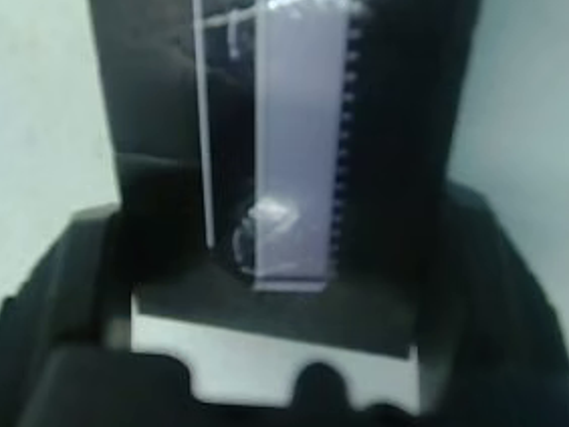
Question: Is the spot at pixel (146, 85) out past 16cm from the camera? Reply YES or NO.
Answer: NO

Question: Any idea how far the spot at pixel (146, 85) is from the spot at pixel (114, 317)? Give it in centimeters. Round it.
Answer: 3cm

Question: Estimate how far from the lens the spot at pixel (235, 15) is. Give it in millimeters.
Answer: 82mm

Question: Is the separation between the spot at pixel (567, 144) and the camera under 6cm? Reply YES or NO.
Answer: NO

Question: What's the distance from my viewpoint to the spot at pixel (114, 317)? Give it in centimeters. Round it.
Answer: 9cm

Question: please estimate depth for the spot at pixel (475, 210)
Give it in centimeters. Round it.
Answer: 10cm

